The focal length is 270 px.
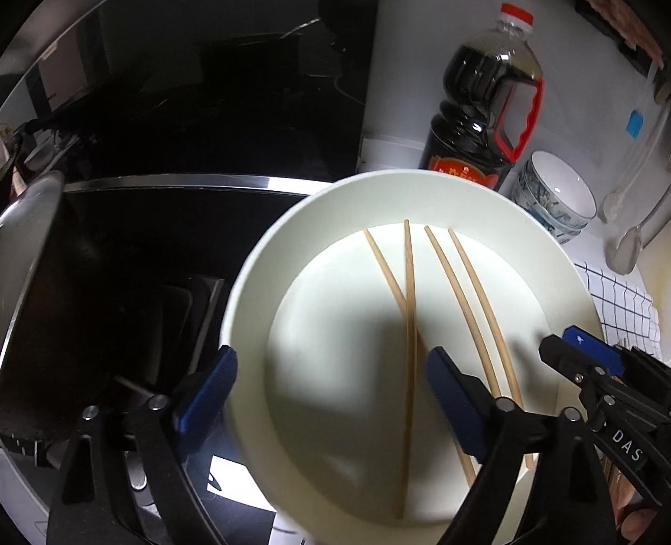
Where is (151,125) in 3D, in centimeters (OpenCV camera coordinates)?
(-22.9, -18.6, 23.5)

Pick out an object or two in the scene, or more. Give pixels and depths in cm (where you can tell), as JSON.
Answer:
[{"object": "white plate", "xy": [288, 221], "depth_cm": 16.7}, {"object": "pan", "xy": [20, 291]}]

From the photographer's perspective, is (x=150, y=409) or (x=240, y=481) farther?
(x=240, y=481)

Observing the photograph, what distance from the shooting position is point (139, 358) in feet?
0.456

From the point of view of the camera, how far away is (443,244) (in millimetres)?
236

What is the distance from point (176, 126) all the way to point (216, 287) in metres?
0.205

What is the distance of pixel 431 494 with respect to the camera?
126 millimetres

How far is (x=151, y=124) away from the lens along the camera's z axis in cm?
23.4

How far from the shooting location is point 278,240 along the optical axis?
6.50 inches

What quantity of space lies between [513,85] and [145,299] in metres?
0.351

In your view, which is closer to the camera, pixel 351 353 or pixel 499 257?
pixel 351 353

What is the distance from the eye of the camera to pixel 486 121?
0.596 ft

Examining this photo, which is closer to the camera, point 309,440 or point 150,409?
point 150,409

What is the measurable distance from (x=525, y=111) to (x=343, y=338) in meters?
0.354

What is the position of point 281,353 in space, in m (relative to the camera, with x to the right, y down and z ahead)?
(-0.037, 0.056, 0.176)

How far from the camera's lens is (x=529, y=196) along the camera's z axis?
246 millimetres

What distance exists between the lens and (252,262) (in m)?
0.146

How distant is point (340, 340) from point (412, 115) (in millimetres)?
283
